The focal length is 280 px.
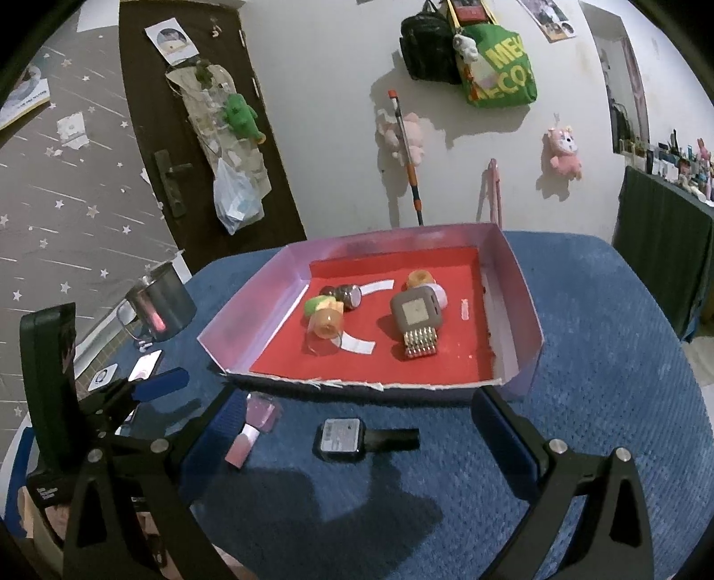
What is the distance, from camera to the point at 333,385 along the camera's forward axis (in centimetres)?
20.9

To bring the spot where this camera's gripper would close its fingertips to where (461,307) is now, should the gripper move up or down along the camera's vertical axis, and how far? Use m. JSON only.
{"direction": "up", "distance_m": 0.039}

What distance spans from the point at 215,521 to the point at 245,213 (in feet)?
3.297

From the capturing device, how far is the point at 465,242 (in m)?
0.339

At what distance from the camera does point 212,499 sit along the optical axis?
0.572 feet

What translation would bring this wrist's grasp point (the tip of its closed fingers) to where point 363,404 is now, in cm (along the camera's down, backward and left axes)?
(4.8, -10.2, -0.4)

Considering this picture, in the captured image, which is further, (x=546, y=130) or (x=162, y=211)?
(x=546, y=130)

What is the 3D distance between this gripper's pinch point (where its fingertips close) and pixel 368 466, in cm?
9.9

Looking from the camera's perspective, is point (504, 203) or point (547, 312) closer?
point (547, 312)

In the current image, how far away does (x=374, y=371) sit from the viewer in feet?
0.849

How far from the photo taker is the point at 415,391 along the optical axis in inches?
7.64

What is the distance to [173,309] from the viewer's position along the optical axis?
421 millimetres

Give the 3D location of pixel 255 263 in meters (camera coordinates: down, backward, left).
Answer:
(-0.104, -0.589, 0.235)

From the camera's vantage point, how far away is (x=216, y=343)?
280 mm

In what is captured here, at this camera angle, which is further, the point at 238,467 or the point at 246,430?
the point at 246,430

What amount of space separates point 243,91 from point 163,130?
560 millimetres

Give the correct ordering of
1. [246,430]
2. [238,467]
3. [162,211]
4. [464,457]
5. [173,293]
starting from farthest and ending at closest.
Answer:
[162,211] > [173,293] > [246,430] > [238,467] > [464,457]

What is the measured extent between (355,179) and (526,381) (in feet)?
4.364

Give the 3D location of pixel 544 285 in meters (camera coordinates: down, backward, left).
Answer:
(-0.031, -0.292, -0.240)

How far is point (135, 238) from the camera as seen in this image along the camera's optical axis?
1.894ft

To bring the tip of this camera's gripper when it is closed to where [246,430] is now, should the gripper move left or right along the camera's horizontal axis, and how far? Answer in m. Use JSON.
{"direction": "left", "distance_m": 0.102}

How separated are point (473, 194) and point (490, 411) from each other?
4.303 ft

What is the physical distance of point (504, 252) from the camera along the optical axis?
275 millimetres

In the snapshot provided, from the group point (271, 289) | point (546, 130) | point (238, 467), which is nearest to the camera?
point (238, 467)

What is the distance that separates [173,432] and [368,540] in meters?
0.249

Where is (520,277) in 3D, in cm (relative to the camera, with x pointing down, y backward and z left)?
(-2.8, -21.1, -14.5)

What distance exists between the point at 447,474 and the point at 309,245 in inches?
13.98
